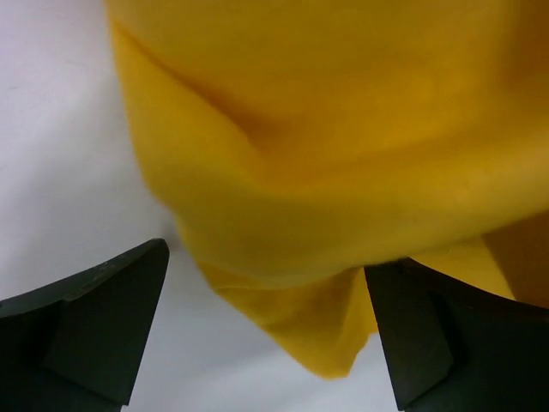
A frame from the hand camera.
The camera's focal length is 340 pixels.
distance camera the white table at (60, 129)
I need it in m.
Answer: 0.138 meters
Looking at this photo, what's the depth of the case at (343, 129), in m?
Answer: 0.124 meters
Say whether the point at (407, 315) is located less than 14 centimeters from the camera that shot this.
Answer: Yes
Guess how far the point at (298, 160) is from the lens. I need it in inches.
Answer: 5.0 inches
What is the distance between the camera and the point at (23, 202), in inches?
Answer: 6.0 inches
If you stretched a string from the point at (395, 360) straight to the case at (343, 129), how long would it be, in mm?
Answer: 83 millimeters
